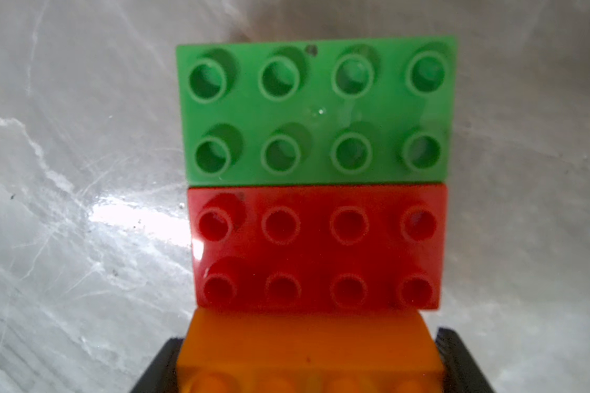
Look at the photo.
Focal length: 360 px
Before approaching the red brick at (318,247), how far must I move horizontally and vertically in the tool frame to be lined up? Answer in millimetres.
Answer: 8 millimetres to the right and 31 millimetres up
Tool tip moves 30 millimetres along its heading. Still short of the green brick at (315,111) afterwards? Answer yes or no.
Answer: no
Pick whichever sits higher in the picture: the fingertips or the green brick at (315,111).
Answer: the green brick at (315,111)
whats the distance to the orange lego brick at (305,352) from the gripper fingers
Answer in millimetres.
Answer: 14 millimetres
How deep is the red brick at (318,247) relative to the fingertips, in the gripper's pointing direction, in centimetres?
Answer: 0.6 centimetres
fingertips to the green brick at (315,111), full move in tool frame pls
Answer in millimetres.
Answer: 7 millimetres to the right, 60 millimetres up and 15 millimetres forward
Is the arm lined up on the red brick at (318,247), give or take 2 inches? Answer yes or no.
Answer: yes
